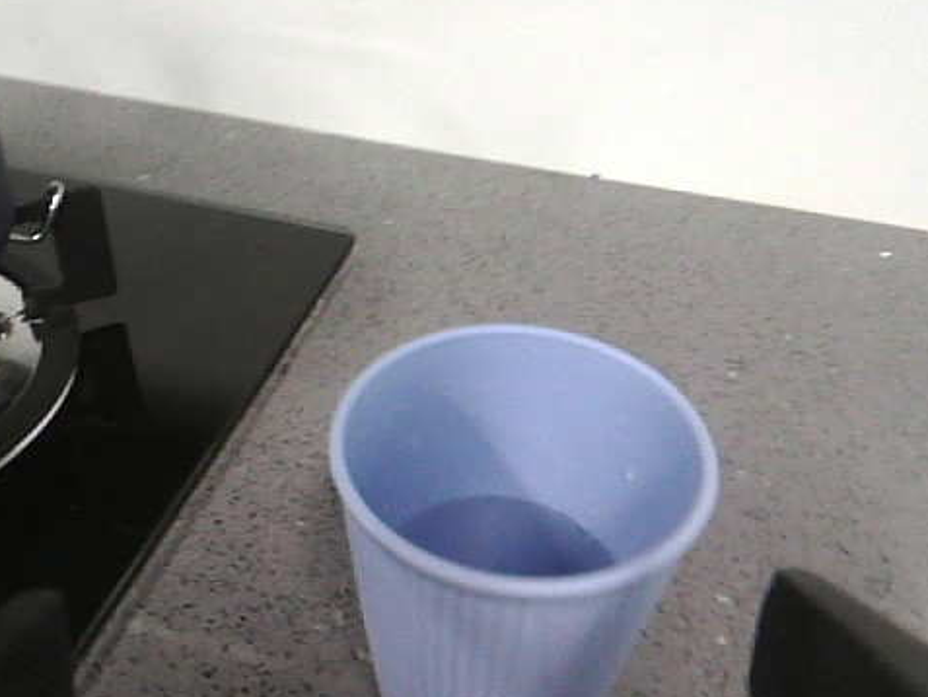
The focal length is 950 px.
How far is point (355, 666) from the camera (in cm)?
28.4
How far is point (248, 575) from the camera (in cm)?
30.8
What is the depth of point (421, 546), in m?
0.260
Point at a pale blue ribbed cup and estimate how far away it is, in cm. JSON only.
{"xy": [526, 477], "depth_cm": 25.7}
